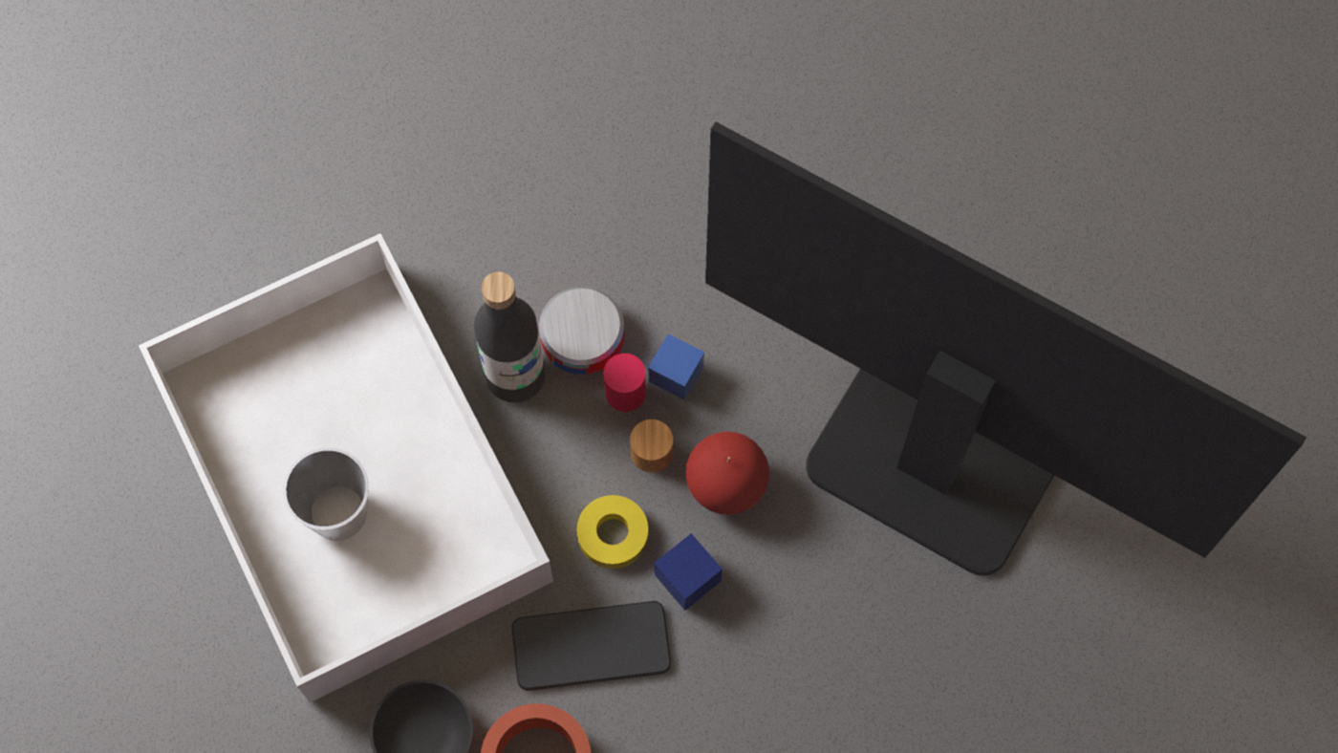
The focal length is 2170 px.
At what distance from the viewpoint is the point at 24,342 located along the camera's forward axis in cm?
220.2

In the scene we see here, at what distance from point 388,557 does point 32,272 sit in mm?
486

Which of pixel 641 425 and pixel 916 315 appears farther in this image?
pixel 641 425

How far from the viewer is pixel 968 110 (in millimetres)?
2291

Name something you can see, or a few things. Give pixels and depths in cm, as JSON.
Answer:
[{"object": "phone", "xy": [591, 645], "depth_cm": 208.4}, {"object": "cup", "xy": [328, 492], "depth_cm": 213.9}]

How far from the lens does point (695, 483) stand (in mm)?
2090

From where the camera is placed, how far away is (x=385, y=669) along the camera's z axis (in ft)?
6.841

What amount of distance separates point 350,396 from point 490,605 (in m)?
0.268

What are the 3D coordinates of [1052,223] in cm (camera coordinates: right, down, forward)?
(39.7, -15.9, 224.6)

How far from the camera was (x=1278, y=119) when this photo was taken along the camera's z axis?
2.286 m

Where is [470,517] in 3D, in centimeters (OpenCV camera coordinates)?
(-19.5, 13.9, 213.4)

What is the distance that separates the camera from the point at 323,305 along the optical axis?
7.259 ft

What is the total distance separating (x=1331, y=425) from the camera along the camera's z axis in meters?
2.168

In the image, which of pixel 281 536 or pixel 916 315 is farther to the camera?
pixel 281 536

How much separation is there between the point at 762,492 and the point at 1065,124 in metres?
0.534

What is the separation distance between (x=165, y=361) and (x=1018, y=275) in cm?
86.8

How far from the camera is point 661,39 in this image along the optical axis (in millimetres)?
2321

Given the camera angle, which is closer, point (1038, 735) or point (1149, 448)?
point (1149, 448)
